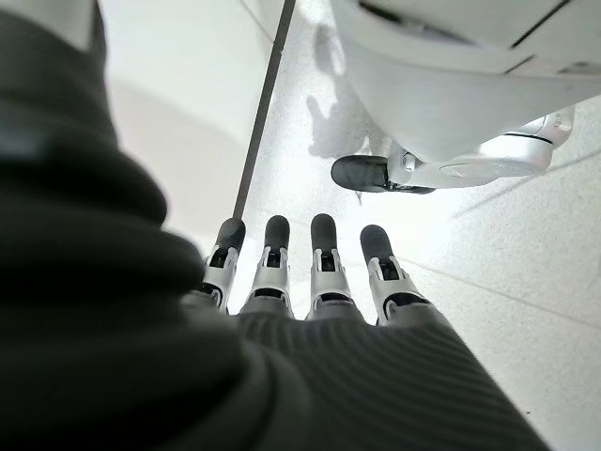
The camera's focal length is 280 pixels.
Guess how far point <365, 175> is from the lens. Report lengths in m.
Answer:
0.493 m
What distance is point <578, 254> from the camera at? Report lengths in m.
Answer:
0.439 m
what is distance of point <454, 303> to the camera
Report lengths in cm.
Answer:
50.5 cm
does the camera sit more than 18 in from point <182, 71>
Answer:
no
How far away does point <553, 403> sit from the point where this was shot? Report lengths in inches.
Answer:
18.6 in
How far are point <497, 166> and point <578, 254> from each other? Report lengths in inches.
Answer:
15.8 in
